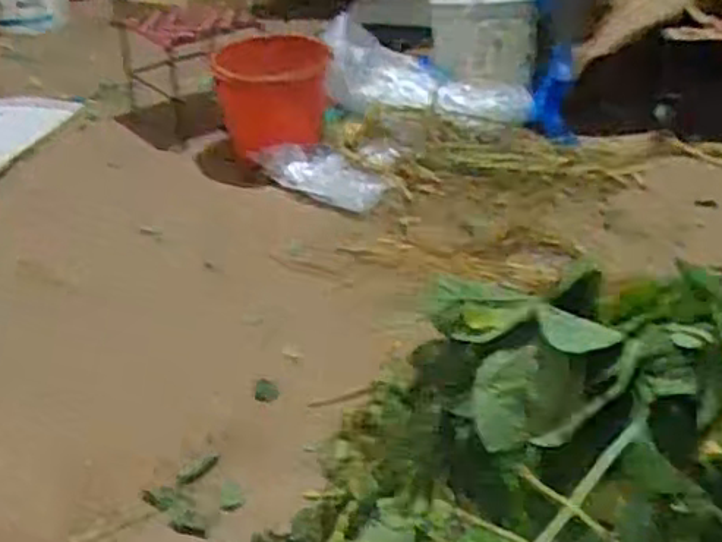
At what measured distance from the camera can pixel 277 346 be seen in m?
1.283

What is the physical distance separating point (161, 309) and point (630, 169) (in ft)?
3.104

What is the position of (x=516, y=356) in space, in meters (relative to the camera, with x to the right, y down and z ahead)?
(0.132, 0.073, 0.751)

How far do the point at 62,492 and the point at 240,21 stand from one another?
1161 mm

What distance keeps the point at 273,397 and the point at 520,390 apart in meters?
0.504

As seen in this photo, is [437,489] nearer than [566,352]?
No

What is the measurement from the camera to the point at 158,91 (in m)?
1.831

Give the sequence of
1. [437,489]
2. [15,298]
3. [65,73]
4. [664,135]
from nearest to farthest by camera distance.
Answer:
1. [437,489]
2. [15,298]
3. [664,135]
4. [65,73]

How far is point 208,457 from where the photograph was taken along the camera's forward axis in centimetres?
107.4

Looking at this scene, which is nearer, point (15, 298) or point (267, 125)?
point (15, 298)

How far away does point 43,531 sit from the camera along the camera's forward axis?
0.997m

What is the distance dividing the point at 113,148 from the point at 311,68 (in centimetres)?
46.7

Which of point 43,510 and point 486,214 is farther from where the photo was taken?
point 486,214

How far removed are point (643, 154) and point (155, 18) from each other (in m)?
1.014

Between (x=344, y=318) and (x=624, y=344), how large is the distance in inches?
26.63

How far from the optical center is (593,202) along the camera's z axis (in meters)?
1.592

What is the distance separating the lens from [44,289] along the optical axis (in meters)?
1.402

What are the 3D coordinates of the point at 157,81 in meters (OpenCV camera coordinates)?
(-0.426, -0.397, 1.818)

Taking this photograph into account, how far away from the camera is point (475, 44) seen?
1877 millimetres

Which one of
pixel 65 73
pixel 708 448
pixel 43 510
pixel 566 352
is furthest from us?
pixel 65 73

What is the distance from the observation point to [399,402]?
0.866 m

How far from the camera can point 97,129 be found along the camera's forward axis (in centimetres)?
196.6

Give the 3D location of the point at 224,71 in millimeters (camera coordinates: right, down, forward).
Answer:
(-263, -386, 1681)
